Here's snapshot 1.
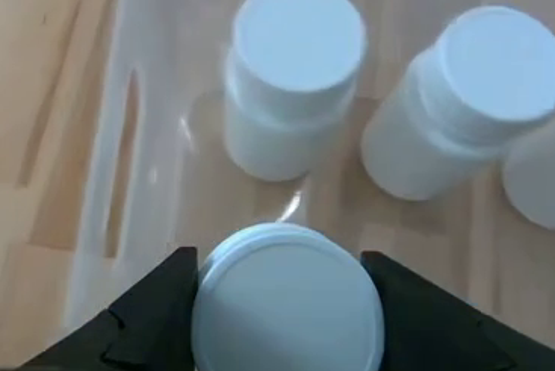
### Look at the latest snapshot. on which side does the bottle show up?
right

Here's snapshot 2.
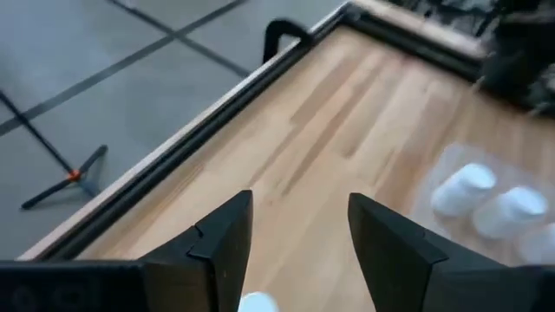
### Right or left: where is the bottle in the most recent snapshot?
right

